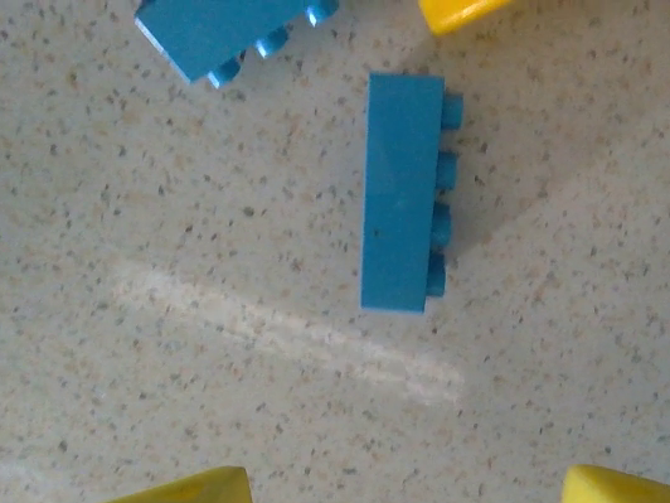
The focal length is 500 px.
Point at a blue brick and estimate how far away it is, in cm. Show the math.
Pixel: (404, 189)
Edge pixels: (406, 311), (416, 75)
Size in the image = sqrt((416 - 406)**2 + (311 - 75)**2) = 236 px
Real size ~ 6.3 cm
Depth = focal length * real size / size in the image = 500 * 6.3 / 236 = 13.3 cm
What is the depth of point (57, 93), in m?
0.159
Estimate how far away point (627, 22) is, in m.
0.141
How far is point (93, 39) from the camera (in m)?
0.152
